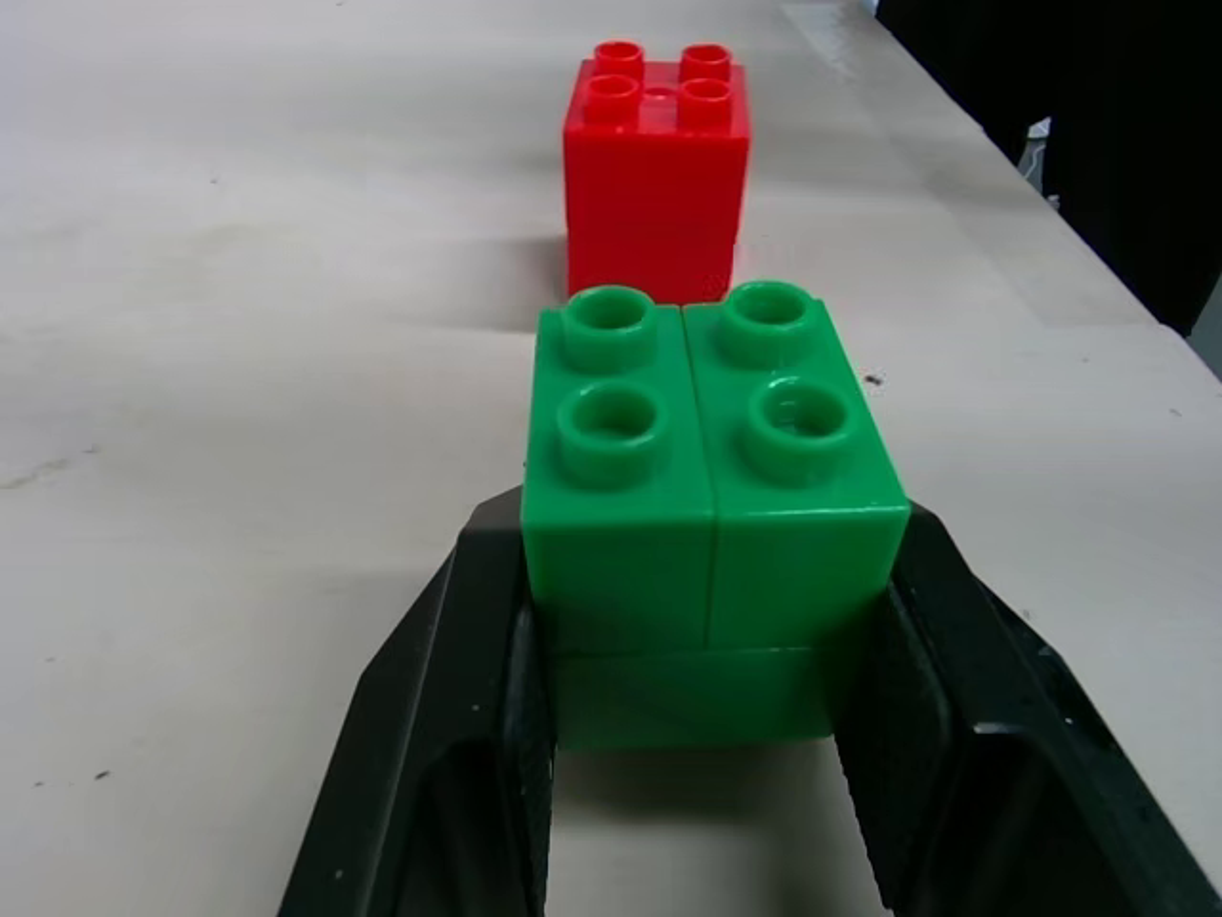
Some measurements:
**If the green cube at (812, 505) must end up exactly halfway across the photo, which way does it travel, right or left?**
left

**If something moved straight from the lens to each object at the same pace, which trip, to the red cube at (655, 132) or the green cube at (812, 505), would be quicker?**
the green cube

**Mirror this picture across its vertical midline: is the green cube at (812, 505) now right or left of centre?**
left

